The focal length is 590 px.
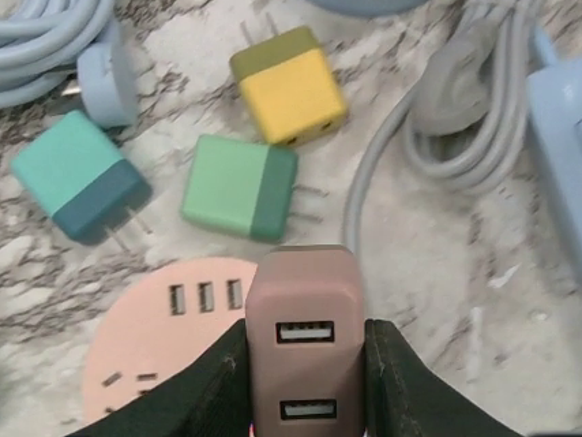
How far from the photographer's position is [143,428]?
0.267 ft

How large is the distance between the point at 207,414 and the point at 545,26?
28.8 cm

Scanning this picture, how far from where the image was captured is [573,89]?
0.267 meters

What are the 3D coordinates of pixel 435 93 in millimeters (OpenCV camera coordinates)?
(62, -53, 251)

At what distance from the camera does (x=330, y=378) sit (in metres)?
0.126

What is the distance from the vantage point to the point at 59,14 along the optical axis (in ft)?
0.850

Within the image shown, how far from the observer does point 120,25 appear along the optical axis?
0.986 ft

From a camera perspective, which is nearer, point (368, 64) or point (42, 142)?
point (42, 142)

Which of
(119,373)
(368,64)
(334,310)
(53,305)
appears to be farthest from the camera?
(368,64)

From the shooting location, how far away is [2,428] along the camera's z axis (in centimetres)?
27.0

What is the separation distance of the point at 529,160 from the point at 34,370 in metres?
0.257

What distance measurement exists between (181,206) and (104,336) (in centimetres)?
6.3

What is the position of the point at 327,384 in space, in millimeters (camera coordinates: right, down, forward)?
(8, 36, 126)

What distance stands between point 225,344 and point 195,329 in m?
0.130

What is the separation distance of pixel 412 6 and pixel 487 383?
0.192 metres

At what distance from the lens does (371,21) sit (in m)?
0.303

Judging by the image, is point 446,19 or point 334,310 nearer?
point 334,310

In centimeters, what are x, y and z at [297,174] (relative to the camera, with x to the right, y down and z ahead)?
(0.4, -2.1, 29.0)

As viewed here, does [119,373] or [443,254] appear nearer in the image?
[119,373]

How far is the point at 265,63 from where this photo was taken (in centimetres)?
27.1

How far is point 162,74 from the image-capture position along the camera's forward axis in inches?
11.70

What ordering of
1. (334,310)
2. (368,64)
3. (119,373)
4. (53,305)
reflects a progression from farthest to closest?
(368,64) > (53,305) > (119,373) > (334,310)

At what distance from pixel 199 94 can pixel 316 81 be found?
0.061 meters
